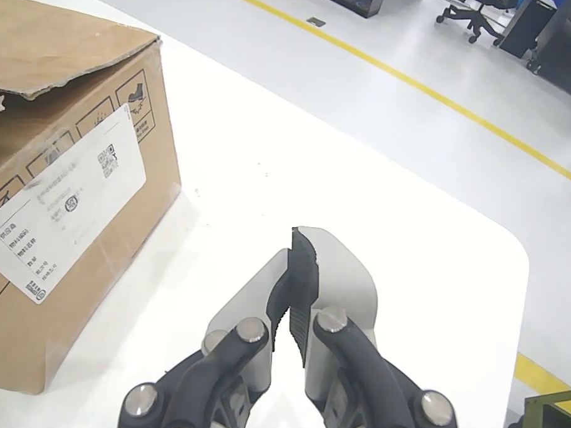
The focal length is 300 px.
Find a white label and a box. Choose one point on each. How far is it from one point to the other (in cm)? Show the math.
White label: at (44, 228), depth ≈ 17.7 cm
Box: at (41, 139), depth ≈ 15.4 cm
Difference across the image ≈ 4.9 cm
Depth difference = 17.7 - 15.4 = 2.3 cm
Total distance = sqrt(difference across the image^2 + depth difference^2) = sqrt(4.9^2 + 2.3^2) = 5.4 cm
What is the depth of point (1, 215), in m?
0.15
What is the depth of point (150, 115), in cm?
23.8
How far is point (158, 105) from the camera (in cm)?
24.3
